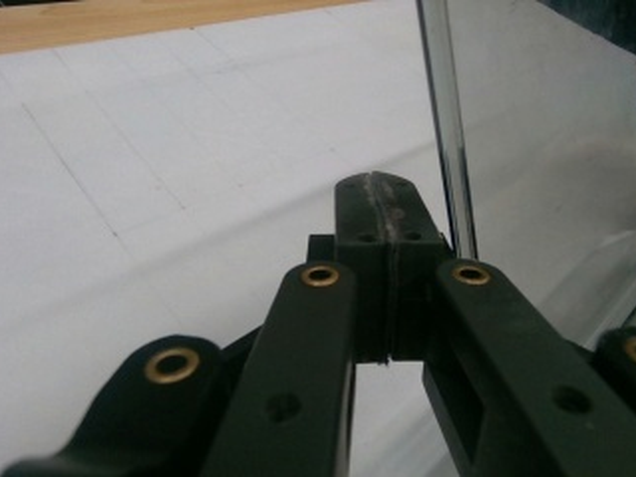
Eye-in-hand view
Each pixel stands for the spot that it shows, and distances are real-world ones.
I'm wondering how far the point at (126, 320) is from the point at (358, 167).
Roughly 0.140 meters.
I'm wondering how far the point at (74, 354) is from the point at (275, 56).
Roughly 0.234 meters.
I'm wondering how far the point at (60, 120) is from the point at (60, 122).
Roughly 0.002 meters.
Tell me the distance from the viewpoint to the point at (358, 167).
Around 0.240 meters.
